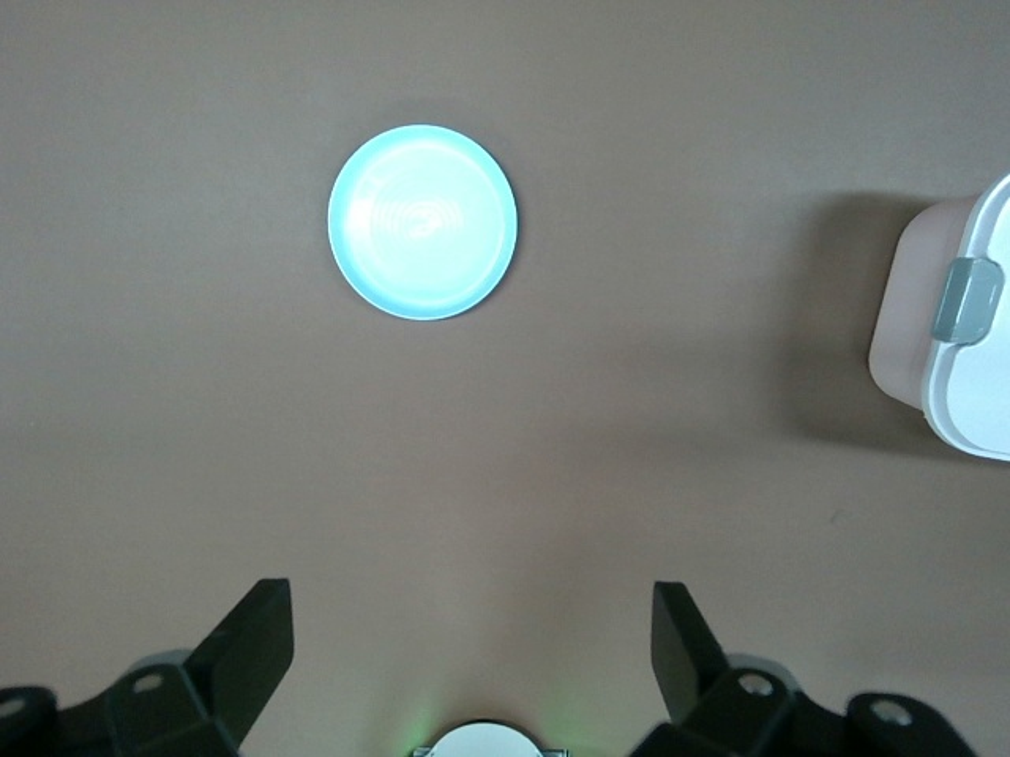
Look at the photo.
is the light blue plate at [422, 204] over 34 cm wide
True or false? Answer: False
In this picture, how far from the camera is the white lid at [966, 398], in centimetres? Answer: The depth is 48 cm.
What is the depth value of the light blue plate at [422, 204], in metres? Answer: 0.60 m, roughly.
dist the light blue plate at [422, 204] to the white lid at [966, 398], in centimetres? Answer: Just about 50 cm.
